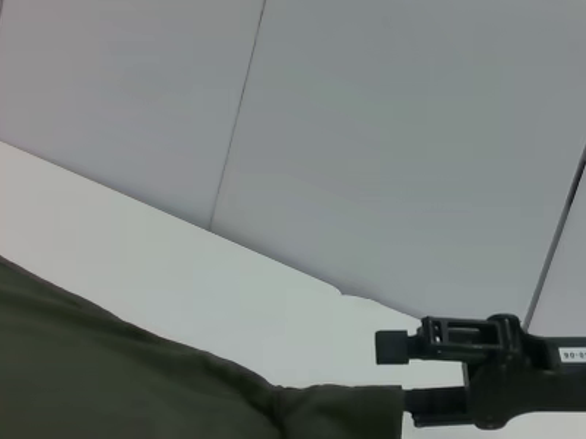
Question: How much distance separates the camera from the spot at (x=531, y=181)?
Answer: 33.6 inches

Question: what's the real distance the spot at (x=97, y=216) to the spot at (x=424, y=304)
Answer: 14.1 inches

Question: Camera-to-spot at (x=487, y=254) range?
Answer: 34.6 inches

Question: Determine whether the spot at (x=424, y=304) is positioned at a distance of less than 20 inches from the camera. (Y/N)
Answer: N

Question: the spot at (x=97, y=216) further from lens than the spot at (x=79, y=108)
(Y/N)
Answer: N

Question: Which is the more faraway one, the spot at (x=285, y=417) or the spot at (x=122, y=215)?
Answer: The spot at (x=122, y=215)

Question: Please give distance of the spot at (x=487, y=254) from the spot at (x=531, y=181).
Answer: 3.3 inches

